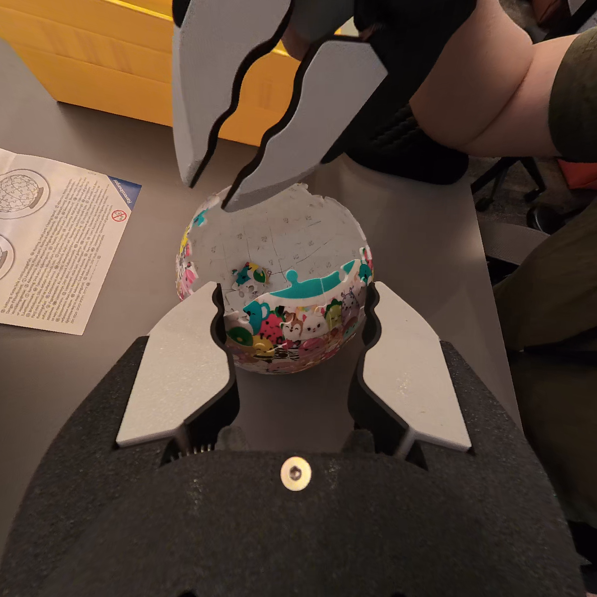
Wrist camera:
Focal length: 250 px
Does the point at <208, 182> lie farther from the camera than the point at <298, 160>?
Yep
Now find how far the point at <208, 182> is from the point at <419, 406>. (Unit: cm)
27.7 cm
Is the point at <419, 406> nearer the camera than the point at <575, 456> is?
Yep
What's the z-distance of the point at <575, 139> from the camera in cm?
25.0 cm
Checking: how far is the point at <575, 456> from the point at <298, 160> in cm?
36.0 cm
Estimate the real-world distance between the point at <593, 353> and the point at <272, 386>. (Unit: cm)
29.7 cm
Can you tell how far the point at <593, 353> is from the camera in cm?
23.1 cm
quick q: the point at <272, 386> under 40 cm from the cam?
Yep
